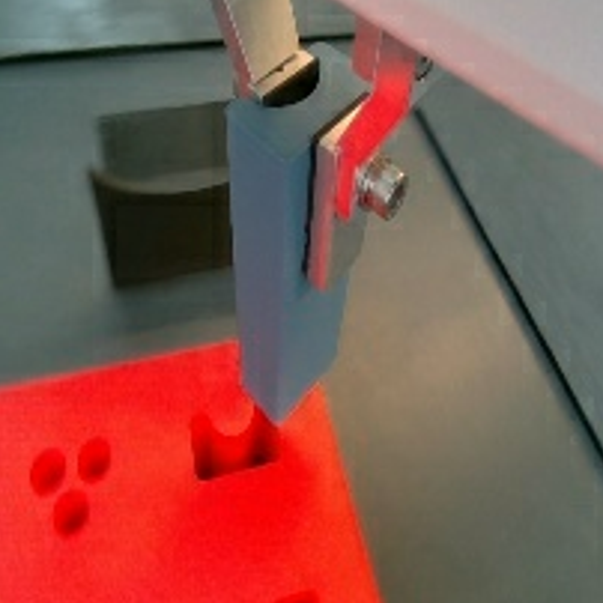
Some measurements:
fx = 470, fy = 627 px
Can you measure the point at 82,25 to the point at 297,1 (inches)? Answer in JSON.
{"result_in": 8.4}
Seen from the camera, which is farther off, the point at 243,419 or the point at 207,231? Answer in JSON.
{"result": "point at 207,231"}
hey which is further back, the point at 317,258 or the point at 82,25
Answer in JSON.
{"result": "point at 82,25"}
how far away is the point at 362,362 from the camera in this shot
Use inches. Answer in JSON.
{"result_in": 12.2}
Distance from camera: which is greater, the point at 252,488 or the point at 297,1? Answer in JSON.
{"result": "point at 297,1"}
In three-dimensional space, how far apart are the point at 317,258 and the point at 252,488 (inches)? Answer in JSON.
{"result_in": 4.1}
